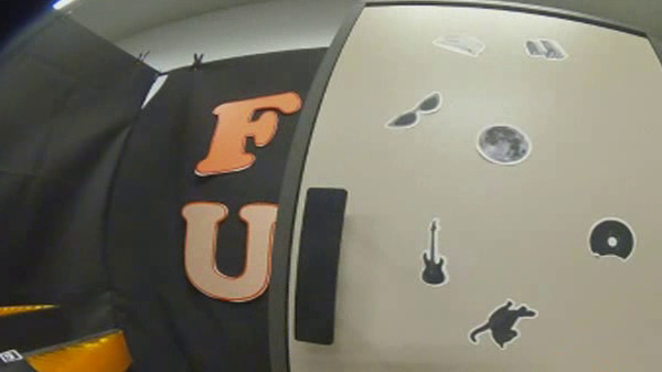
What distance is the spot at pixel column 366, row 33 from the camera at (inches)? 13.9 inches
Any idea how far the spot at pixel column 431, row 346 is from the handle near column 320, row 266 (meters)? 0.110 meters
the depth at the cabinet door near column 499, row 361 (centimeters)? 21.0 centimeters
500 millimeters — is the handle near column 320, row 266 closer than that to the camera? yes
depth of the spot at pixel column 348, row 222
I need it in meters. 0.280 meters
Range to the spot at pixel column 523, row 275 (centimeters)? 22.5 centimeters
